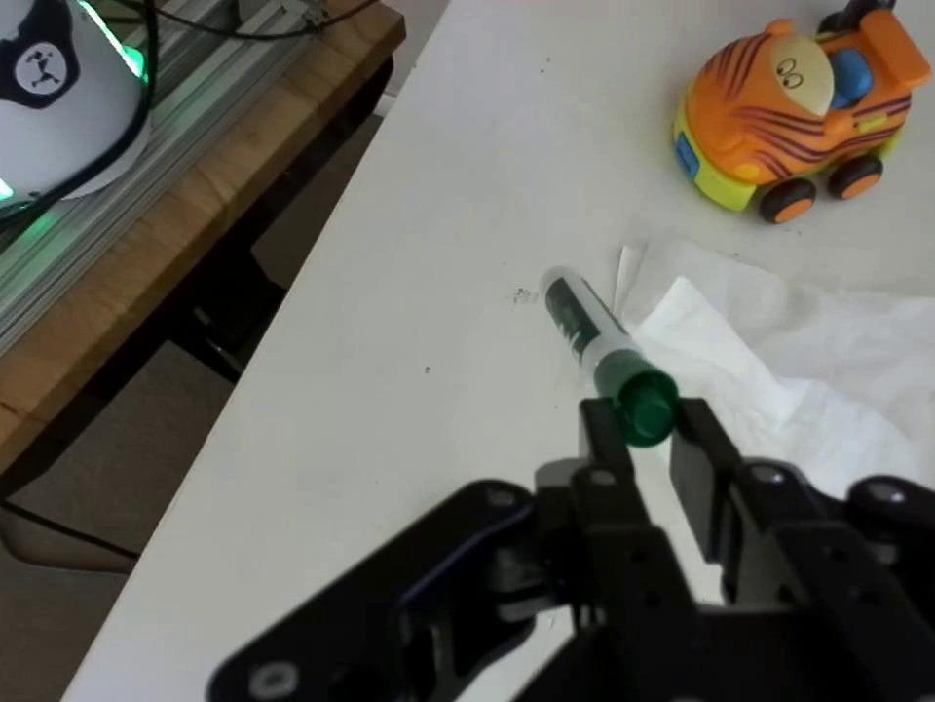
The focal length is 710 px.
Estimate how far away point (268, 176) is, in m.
0.674
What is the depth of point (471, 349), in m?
0.358
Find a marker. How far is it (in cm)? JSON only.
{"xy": [643, 393], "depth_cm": 16.9}
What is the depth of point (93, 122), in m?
0.563
